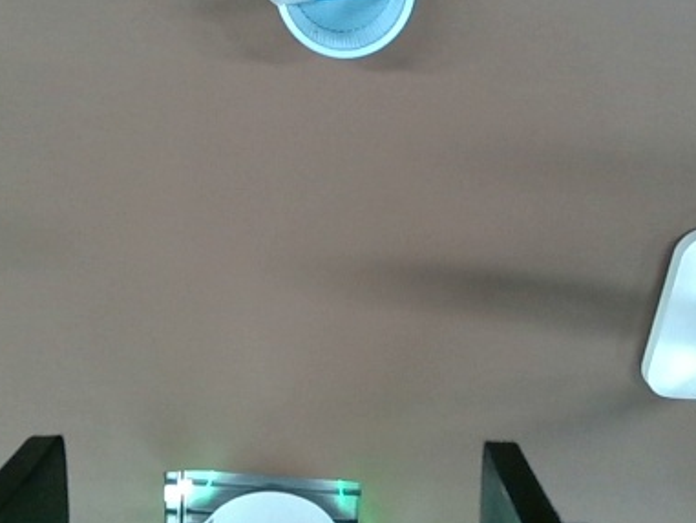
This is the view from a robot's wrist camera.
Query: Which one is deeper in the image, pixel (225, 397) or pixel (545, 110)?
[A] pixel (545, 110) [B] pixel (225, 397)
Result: B
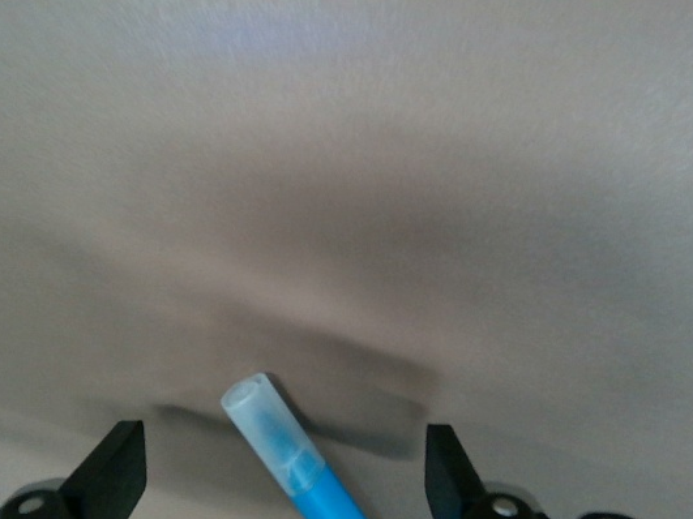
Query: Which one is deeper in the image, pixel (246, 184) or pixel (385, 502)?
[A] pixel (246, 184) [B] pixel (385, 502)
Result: B
